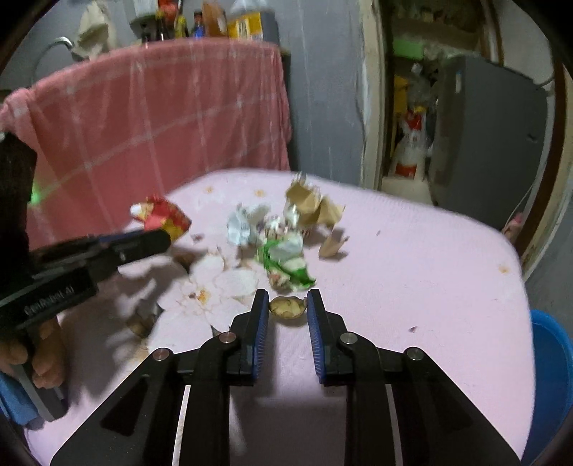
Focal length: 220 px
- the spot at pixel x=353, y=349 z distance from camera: 70 millimetres
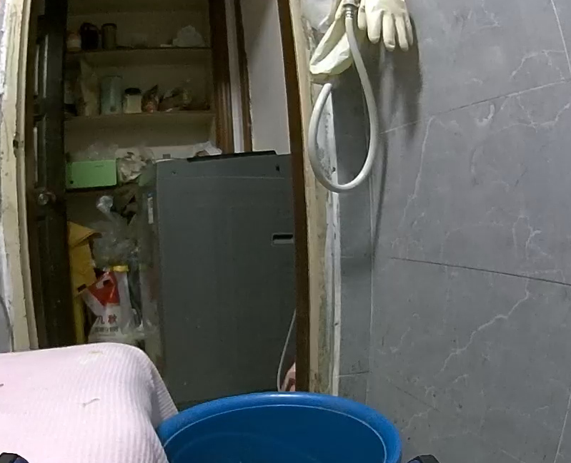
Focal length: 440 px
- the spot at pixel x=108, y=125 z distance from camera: 2071 millimetres
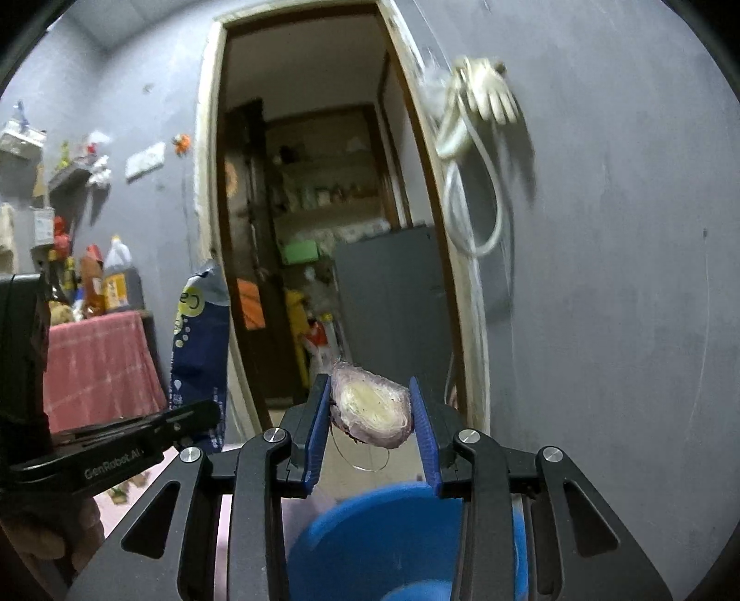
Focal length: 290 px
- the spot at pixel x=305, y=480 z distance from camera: 65 millimetres
